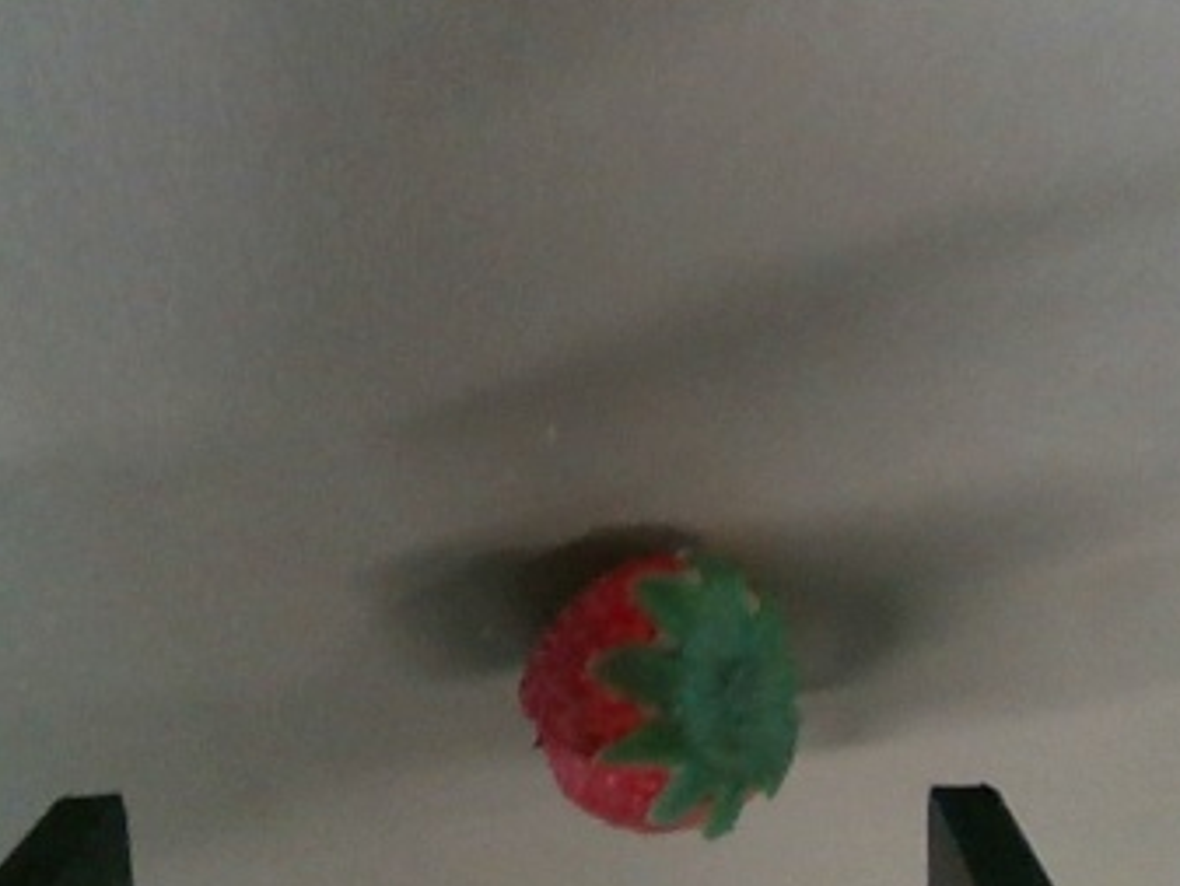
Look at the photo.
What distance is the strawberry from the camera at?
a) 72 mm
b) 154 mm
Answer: b) 154 mm
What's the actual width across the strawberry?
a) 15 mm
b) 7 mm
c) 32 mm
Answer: c) 32 mm
